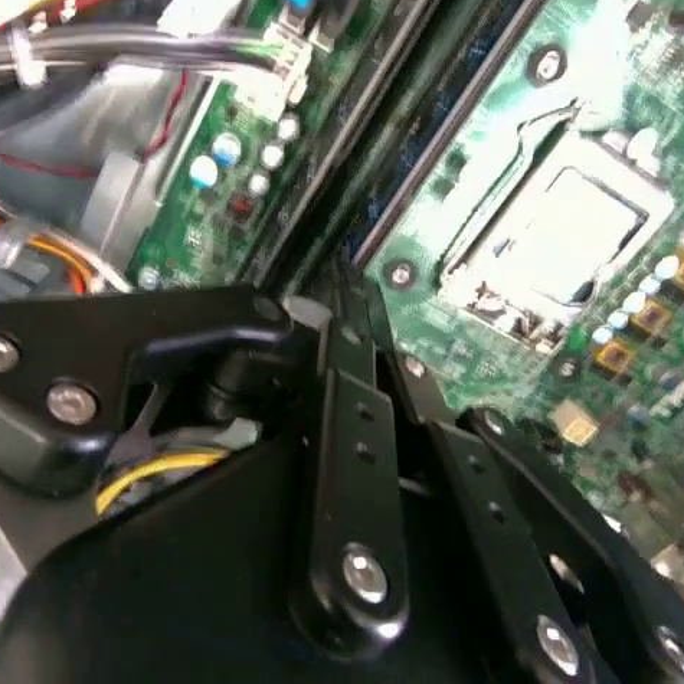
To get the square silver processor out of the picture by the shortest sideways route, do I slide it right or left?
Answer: right
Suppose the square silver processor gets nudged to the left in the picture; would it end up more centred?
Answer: yes
